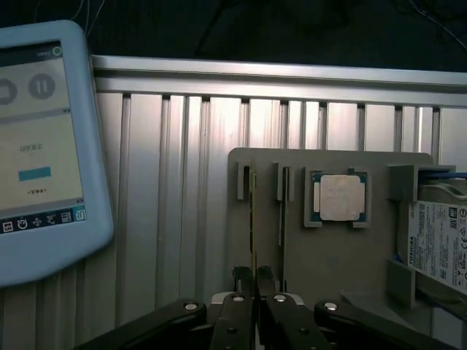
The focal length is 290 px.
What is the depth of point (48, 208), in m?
0.252
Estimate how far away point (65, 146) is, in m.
0.254
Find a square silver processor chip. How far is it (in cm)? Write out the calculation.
Pixel: (339, 193)
Edges: (314, 197), (364, 197)
Apparent size = 364 − 314 = 50 px
Actual size ≈ 4.8 cm
Distance = focal length × actual size ÷ apparent size = 290 × 4.8 ÷ 50 = 27.8 cm
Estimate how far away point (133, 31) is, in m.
1.115
